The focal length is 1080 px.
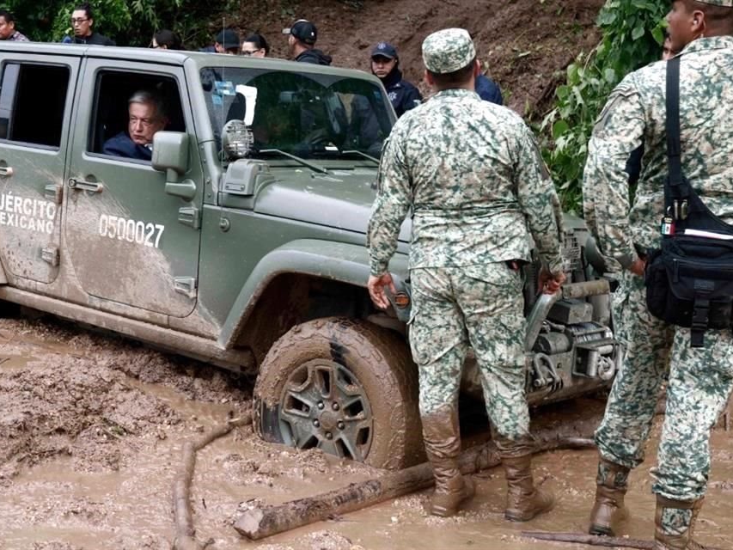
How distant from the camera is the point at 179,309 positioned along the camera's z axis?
5.27 m

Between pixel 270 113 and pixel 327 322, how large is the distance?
1.25 metres

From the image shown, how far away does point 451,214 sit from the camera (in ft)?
13.3

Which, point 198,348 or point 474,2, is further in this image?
point 474,2

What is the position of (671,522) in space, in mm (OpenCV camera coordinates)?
(1040, 843, 3683)

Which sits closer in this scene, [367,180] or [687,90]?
[687,90]

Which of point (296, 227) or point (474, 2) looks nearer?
point (296, 227)

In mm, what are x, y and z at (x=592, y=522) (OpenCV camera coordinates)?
(851, 933, 4065)

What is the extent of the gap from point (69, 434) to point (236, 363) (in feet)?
2.80

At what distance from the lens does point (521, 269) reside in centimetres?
417

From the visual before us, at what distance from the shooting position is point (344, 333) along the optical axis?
4613 millimetres

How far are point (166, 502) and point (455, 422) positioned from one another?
3.98 ft

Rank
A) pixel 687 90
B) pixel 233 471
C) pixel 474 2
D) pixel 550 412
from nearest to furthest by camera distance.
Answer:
pixel 687 90
pixel 233 471
pixel 550 412
pixel 474 2

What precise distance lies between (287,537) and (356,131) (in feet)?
8.12

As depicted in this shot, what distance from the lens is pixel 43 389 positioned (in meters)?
5.31

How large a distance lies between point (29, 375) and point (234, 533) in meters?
2.00

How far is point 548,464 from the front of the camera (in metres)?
4.92

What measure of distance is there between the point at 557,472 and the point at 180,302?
77.4 inches

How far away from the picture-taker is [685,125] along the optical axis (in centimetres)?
349

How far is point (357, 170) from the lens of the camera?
17.8ft

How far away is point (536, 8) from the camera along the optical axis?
10.5 meters

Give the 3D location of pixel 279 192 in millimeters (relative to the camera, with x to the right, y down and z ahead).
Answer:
(-398, -380, 4948)

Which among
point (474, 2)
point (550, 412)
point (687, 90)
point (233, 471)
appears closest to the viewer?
point (687, 90)
